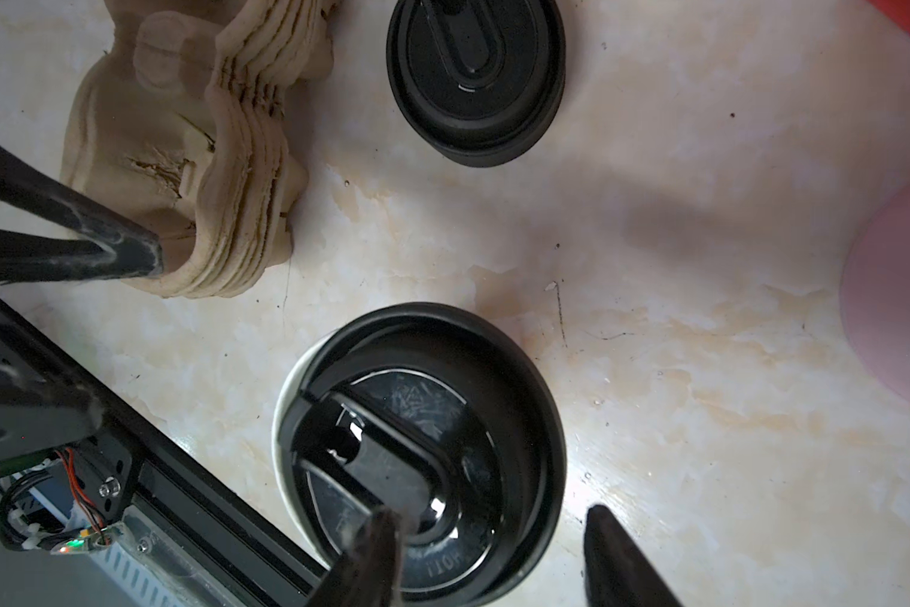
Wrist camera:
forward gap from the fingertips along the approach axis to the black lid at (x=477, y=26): 0.154 m
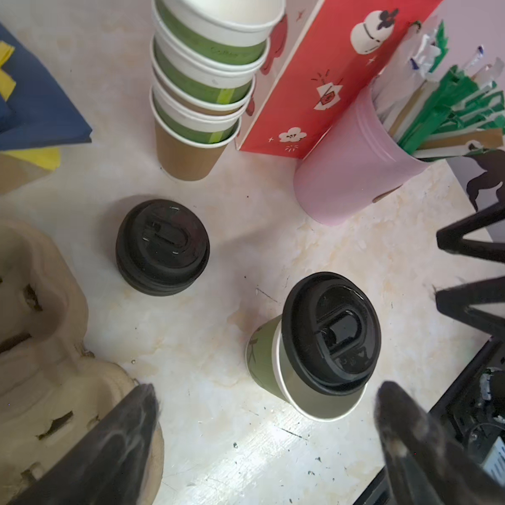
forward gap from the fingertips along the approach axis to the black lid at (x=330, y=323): 0.104 m
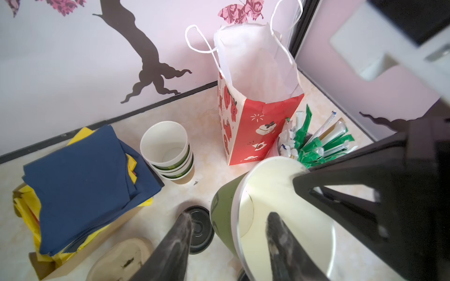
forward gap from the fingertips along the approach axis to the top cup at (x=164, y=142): 0.247 m
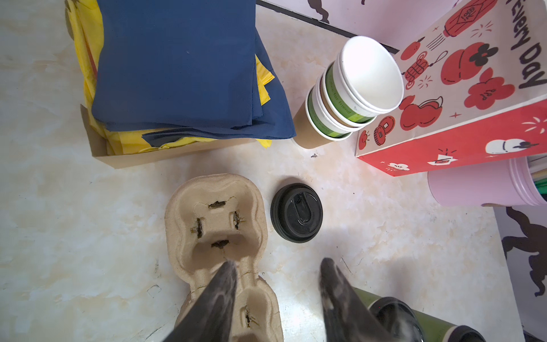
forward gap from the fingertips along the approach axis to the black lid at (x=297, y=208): 0.178 m
